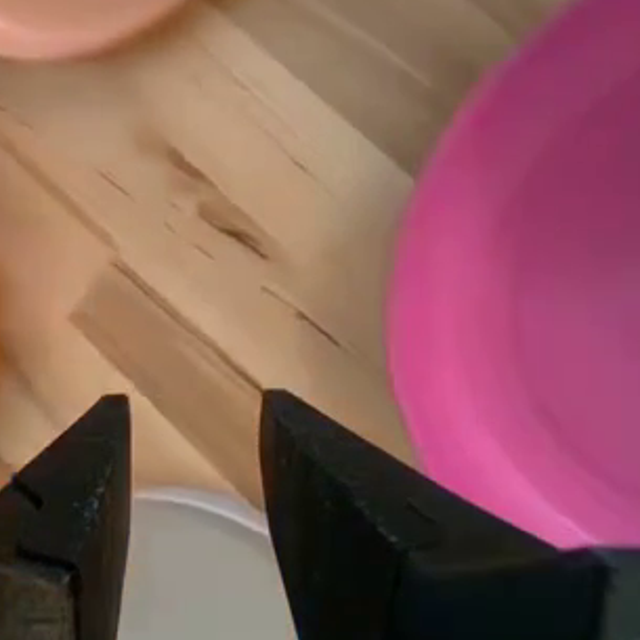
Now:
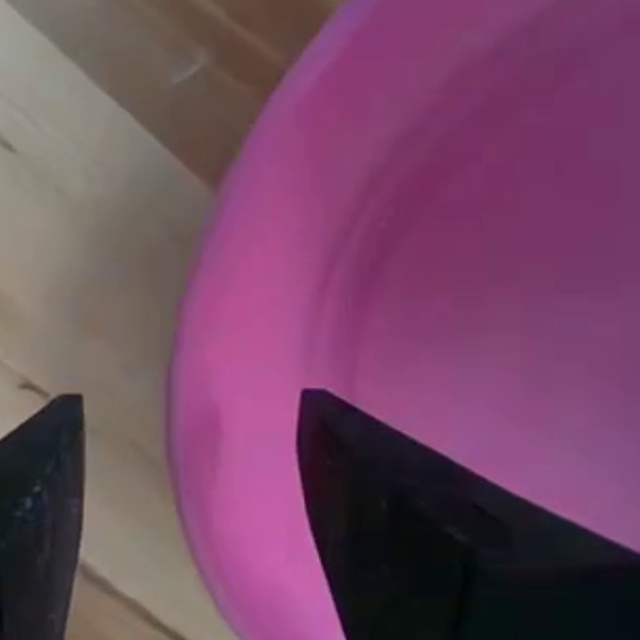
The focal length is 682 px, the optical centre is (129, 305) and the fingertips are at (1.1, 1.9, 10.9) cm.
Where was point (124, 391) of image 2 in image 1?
[361, 318]
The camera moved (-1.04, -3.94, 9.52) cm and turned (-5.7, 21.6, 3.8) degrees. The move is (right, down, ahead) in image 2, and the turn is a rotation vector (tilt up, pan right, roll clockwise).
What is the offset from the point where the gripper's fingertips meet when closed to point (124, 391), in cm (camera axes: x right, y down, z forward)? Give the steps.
In image 1: (361, 318)
Lens distortion: small
Corrected for the turn = (361, 318) rotated by (5.7, -21.6, -3.8) degrees = (94, 244)
Shift in y = 244 - 391 = -147 px
Pixels from centre = 244 - 305 = -61 px
Depth = (focal length * move down - pixels from centre * move ahead) / shift = (682 * (-3.94) - (-61) * 9.52) / (-147) = (-2687.08 - (-580.72)) / (-147) = -2106.36 / (-147) = 14.3 cm
Right of the camera = (x - centre x) * depth / focal length = (124 - 129) * 14.3 / 682 = -0.1 cm
Down from the camera = (y - centre y) * depth / focal length = (391 - 305) * 14.3 / 682 = 1.8 cm
Offset = (right, down, depth) - fingertips = (-0.1, 1.8, 14.3) - (1.1, 1.9, 10.9) = (-1.2, -0.1, 3.4) cm
Is that point where the fingertips would close? no
